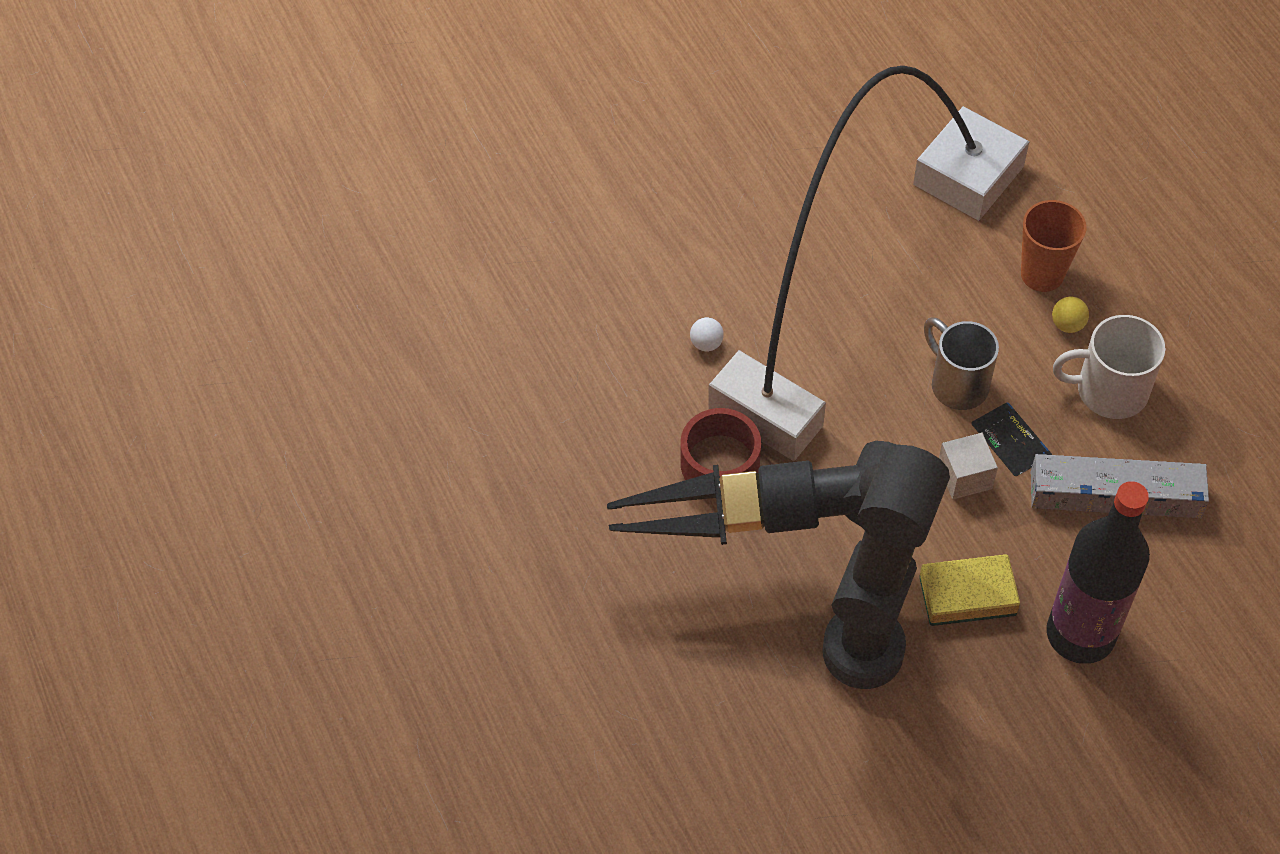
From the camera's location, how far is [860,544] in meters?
2.11

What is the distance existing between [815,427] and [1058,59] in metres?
0.67

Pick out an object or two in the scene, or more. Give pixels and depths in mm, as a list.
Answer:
- box [1104, 478]: 2301 mm
- card [1010, 438]: 2376 mm

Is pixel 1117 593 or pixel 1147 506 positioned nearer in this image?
pixel 1117 593

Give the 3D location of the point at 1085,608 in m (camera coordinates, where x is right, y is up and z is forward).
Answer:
(0.459, -0.187, 2.126)

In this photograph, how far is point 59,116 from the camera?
265.6 cm

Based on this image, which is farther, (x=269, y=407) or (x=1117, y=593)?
(x=269, y=407)

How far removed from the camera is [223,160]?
2.61 m

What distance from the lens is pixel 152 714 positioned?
7.266ft

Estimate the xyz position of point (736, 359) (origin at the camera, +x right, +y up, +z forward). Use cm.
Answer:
(11.1, 7.8, 237.5)

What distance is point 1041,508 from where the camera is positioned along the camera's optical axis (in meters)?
2.33

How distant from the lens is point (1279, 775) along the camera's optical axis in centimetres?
215.6

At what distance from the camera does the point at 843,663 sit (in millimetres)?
2194

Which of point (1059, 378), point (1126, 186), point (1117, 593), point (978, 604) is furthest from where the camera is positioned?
point (1126, 186)

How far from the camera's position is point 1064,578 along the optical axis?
7.028 feet

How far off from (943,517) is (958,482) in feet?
0.15

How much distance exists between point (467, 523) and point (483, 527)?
1.9 cm

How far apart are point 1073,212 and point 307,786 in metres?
1.10
